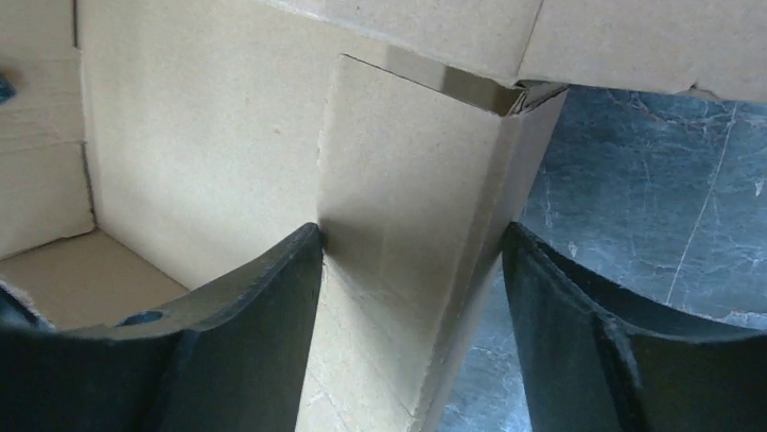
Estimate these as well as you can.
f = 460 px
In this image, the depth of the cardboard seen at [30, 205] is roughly 26 centimetres.
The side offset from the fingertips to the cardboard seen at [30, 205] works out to 22 centimetres to the left.
